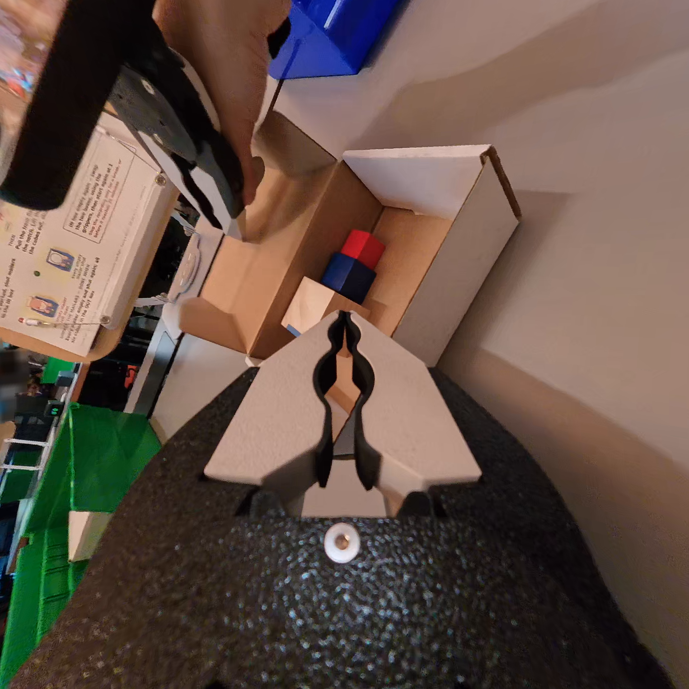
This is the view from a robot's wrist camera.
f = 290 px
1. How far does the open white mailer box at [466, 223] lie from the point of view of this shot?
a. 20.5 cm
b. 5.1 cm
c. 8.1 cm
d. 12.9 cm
d.
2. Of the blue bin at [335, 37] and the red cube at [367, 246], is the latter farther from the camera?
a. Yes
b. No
b.
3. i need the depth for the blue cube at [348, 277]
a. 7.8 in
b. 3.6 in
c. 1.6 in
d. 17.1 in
a.
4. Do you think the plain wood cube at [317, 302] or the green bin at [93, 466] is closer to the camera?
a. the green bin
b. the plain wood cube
b.
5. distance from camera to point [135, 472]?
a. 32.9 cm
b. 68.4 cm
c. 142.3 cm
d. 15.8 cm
a.
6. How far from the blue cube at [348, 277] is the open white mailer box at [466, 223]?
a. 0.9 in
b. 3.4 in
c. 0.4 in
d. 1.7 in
b.
